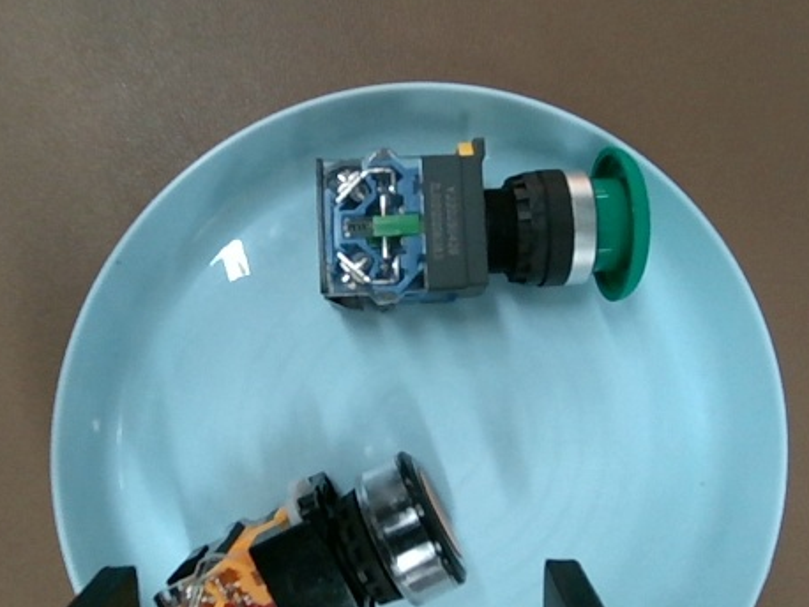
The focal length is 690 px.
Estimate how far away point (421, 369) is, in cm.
18.9
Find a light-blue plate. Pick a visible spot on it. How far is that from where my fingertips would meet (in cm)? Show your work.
Where the fingertips would meet: pixel (346, 577), depth ≈ 16.4 cm
Light-blue plate: pixel (582, 426), depth ≈ 19.1 cm
Forward = object depth − fingertip depth = 19.1 − 16.4 = 2.7 cm
Right of the fingertips ≈ 6.4 cm
Down from the fingertips ≈ -3.2 cm
Total distance = √(forward² + right² + down²) = √(2.7² + 6.4² + (-3.2)²) = 7.6 cm
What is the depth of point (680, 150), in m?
0.20
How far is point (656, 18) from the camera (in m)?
0.20
